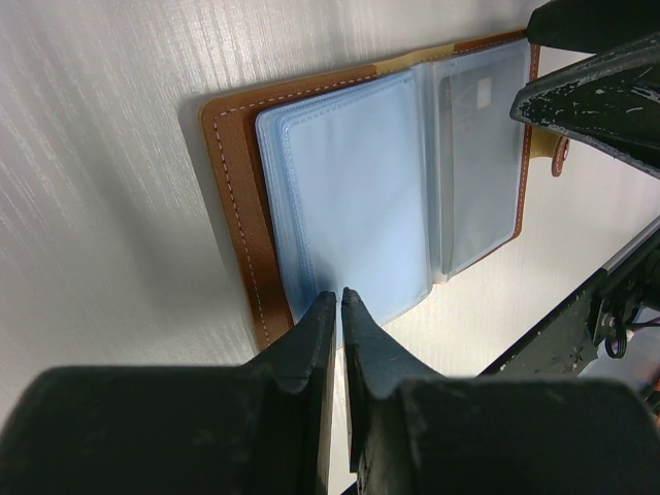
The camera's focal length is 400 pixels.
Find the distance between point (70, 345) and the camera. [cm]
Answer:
10.6 cm
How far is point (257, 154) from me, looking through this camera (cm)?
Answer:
11.4 cm
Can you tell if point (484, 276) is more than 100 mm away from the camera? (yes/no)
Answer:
Yes
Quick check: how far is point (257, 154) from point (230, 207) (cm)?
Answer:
1.7 cm
